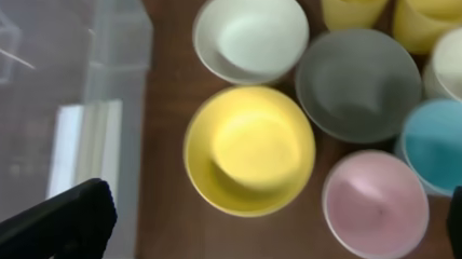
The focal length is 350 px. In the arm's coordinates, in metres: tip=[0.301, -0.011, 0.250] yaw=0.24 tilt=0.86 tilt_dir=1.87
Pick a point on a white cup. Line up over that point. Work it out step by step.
White cup: pixel (250, 37)
Where the gripper would land: (296, 233)
Gap right in the image ≈ -0.050 m
Gap up in the image ≈ 0.214 m
Image right, in the arm's axes = (cos(yaw), sin(yaw)) = (cos(0.24), sin(0.24)) = (0.971, 0.238)
Image up, in the arm's axes = (-sin(yaw), cos(yaw)) = (-0.238, 0.971)
Move = gap right · image right + gap up · image up = -0.050 · (0.971, 0.238) + 0.214 · (-0.238, 0.971) = (-0.099, 0.196) m
New position = tip + move = (0.301, -0.011) + (-0.099, 0.196) = (0.202, 0.185) m
Distance to move = √((-0.099)² + 0.196²) = 0.220 m
Already lined up (within 0.02 m)? 0.220 ≥ 0.02, so no
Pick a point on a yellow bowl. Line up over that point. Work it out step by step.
Yellow bowl: pixel (248, 137)
Where the gripper would land: (296, 233)
Gap right in the image ≈ -0.048 m
Gap up in the image ≈ 0.093 m
Image right, in the arm's axes = (cos(yaw), sin(yaw)) = (cos(0.24), sin(0.24)) = (0.971, 0.238)
Image up, in the arm's axes = (-sin(yaw), cos(yaw)) = (-0.238, 0.971)
Move = gap right · image right + gap up · image up = -0.048 · (0.971, 0.238) + 0.093 · (-0.238, 0.971) = (-0.069, 0.079) m
New position = tip + move = (0.301, -0.011) + (-0.069, 0.079) = (0.232, 0.068) m
Distance to move = √((-0.069)² + 0.079²) = 0.105 m
Already lined up (within 0.02 m)? 0.105 ≥ 0.02, so no
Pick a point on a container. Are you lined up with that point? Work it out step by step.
Container: pixel (42, 25)
Where the gripper would land: (296, 233)
Gap right in the image ≈ -0.298 m
Gap up in the image ≈ 0.226 m
Image right, in the arm's axes = (cos(yaw), sin(yaw)) = (cos(0.24), sin(0.24)) = (0.971, 0.238)
Image up, in the arm's axes = (-sin(yaw), cos(yaw)) = (-0.238, 0.971)
Move = gap right · image right + gap up · image up = -0.298 · (0.971, 0.238) + 0.226 · (-0.238, 0.971) = (-0.343, 0.149) m
New position = tip + move = (0.301, -0.011) + (-0.343, 0.149) = (-0.042, 0.138) m
Distance to move = √((-0.343)² + 0.149²) = 0.374 m
Lined up (within 0.02 m)? 0.374 ≥ 0.02, so no
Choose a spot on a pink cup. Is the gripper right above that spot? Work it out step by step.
Pink cup: pixel (372, 196)
Where the gripper would land: (296, 233)
Gap right in the image ≈ 0.074 m
Gap up in the image ≈ 0.032 m
Image right, in the arm's axes = (cos(yaw), sin(yaw)) = (cos(0.24), sin(0.24)) = (0.971, 0.238)
Image up, in the arm's axes = (-sin(yaw), cos(yaw)) = (-0.238, 0.971)
Move = gap right · image right + gap up · image up = 0.074 · (0.971, 0.238) + 0.032 · (-0.238, 0.971) = (0.064, 0.049) m
New position = tip + move = (0.301, -0.011) + (0.064, 0.049) = (0.365, 0.038) m
Distance to move = √(0.064² + 0.049²) = 0.081 m
Lined up (within 0.02 m)? 0.081 ≥ 0.02, so no
